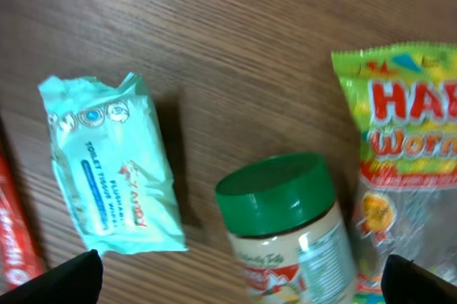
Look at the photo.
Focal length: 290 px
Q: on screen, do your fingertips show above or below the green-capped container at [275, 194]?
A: below
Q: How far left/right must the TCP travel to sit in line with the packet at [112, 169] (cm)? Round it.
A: left: 8
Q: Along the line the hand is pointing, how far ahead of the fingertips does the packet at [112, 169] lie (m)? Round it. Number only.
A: 0.09
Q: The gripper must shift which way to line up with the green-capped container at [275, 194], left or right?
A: right
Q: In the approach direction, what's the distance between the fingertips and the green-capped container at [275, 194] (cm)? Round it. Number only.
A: 5
